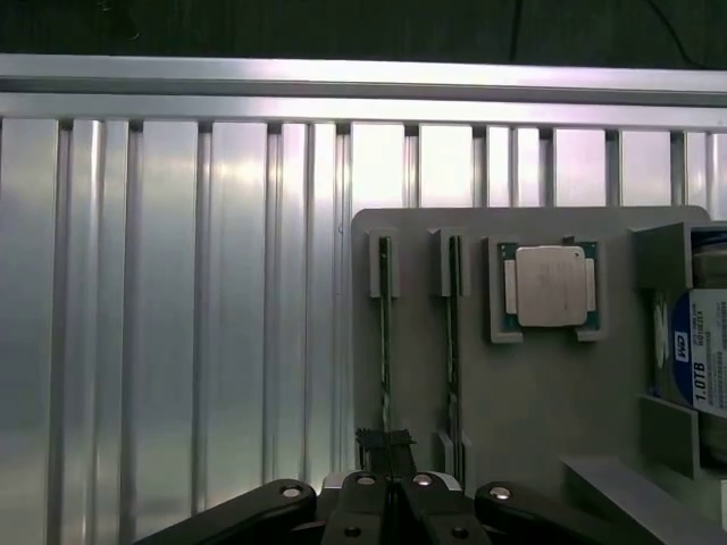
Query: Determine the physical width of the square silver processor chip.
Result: ~4.3 centimetres
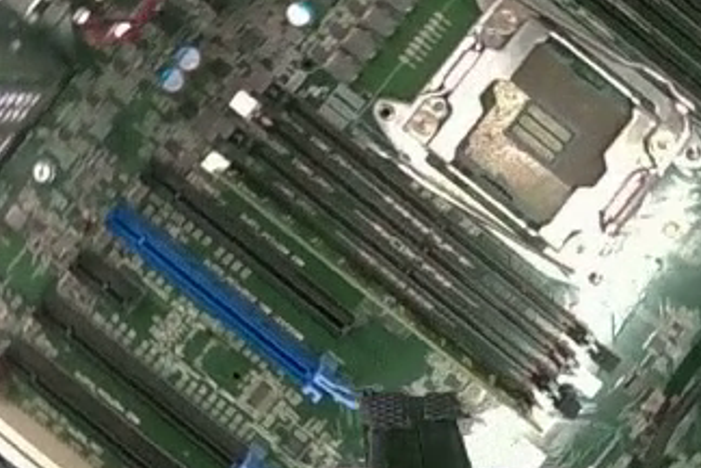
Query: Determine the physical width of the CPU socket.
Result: ~8.3 centimetres
